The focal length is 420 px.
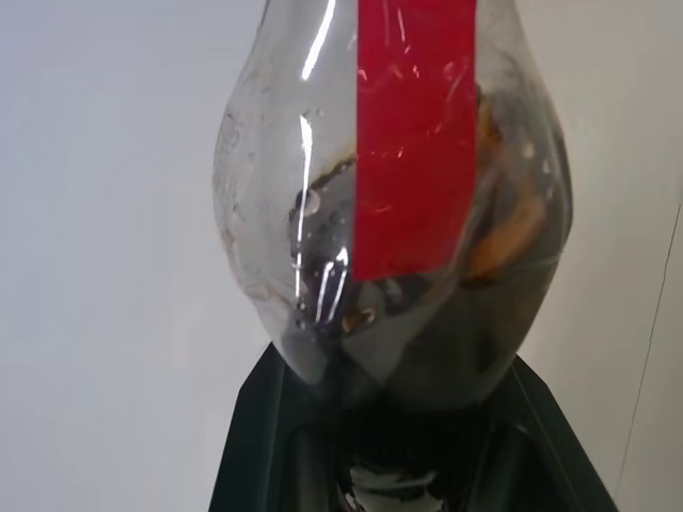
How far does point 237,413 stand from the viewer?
0.210ft

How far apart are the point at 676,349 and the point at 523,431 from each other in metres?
0.192

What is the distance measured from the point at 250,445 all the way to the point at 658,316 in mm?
234

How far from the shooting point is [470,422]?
0.068m

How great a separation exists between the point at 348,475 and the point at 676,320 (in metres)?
0.215

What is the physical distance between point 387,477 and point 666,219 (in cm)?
24.5

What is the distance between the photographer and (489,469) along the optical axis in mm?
65

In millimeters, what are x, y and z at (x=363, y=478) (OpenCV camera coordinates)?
(4, 35, 68)

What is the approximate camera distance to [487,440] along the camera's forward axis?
0.066 meters

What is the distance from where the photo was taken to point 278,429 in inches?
2.41

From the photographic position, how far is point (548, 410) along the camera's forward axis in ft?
0.220

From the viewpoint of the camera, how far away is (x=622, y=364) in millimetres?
218

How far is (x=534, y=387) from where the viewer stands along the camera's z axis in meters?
0.071

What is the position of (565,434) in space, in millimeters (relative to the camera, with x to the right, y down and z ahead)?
(34, 27, 63)

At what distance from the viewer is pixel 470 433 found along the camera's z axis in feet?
0.223

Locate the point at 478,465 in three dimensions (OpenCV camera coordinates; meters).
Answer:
(0.022, 0.033, 0.066)
